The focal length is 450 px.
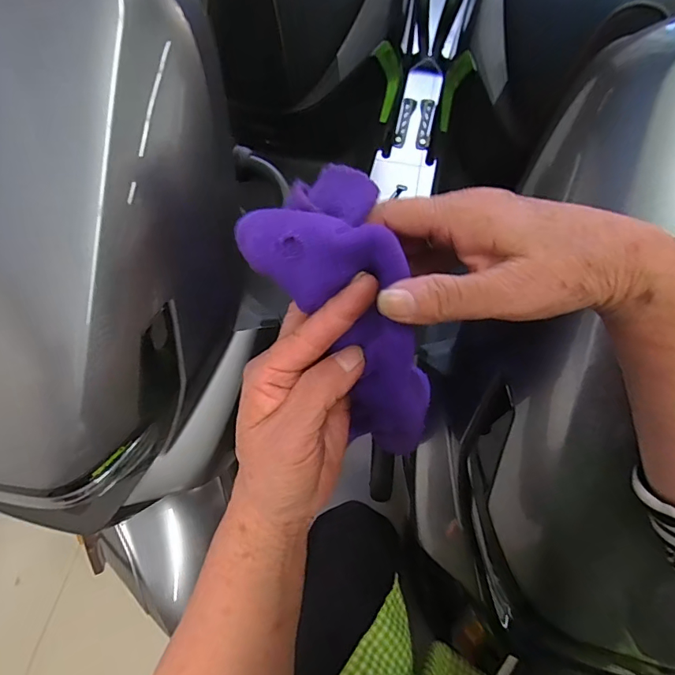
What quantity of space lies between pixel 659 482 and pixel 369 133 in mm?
990

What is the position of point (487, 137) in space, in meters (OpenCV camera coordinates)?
(0.281, -0.374, 0.844)

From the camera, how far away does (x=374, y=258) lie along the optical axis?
20.2cm

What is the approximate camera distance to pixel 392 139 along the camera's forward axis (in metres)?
1.115

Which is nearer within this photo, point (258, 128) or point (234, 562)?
point (234, 562)

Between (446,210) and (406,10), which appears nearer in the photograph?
(446,210)

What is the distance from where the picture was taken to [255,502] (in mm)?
233

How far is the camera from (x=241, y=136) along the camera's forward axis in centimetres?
93.2

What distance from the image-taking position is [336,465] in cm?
26.6

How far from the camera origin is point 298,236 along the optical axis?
7.73 inches

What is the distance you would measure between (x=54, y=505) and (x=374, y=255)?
42.1 centimetres

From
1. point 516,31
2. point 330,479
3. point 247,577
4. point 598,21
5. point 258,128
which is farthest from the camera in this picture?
point 258,128

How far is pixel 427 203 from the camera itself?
0.212m

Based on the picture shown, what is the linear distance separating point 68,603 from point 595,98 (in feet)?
3.905

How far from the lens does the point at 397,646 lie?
494 mm

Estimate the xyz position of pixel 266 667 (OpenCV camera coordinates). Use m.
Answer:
(-0.039, 0.181, 0.247)

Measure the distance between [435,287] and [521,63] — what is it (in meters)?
0.754

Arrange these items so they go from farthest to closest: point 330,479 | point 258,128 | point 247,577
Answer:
1. point 258,128
2. point 330,479
3. point 247,577

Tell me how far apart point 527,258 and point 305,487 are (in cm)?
15.0

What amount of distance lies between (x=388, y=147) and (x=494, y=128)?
35.5 cm

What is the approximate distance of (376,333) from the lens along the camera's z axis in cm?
21.7

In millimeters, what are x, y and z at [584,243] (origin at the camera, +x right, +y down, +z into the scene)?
(106, -40, 193)

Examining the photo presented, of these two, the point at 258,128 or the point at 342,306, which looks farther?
the point at 258,128
